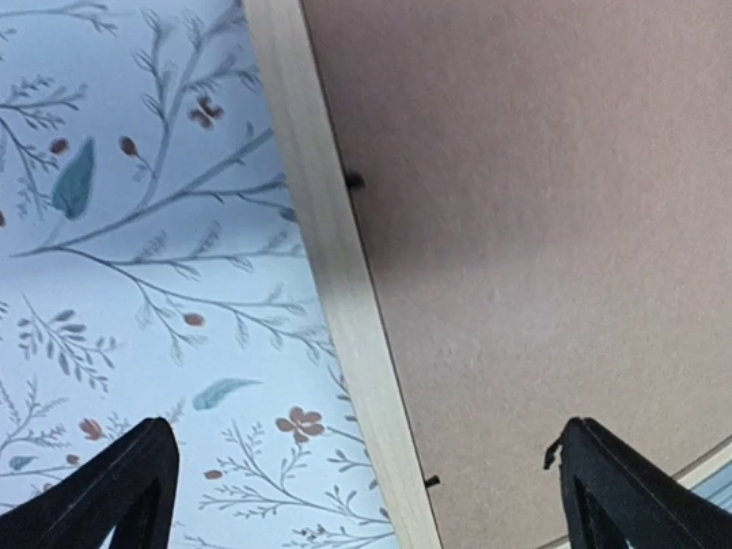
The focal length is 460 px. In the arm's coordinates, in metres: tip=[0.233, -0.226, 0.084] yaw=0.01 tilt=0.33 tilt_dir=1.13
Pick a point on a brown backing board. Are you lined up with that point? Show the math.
Brown backing board: at (562, 79)
Spot straight below the gripper: (340, 334)
Gap right in the image ≈ 0.090 m
Gap up in the image ≈ 0.094 m
Image right, in the arm's axes = (cos(yaw), sin(yaw)) = (cos(0.01), sin(0.01)) = (1.000, 0.010)
Image up, in the arm's axes = (-sin(yaw), cos(yaw)) = (-0.010, 1.000)
Move = gap right × image right + gap up × image up = 0.090 × (1.000, 0.010) + 0.094 × (-0.010, 1.000) = (0.089, 0.095) m
Target = tip + move = (0.233, -0.226) + (0.089, 0.095) = (0.322, -0.131) m
Length of the move = √(0.089² + 0.095²) = 0.130 m
Lined up (within 0.02 m)? 0.130 ≥ 0.02, so no
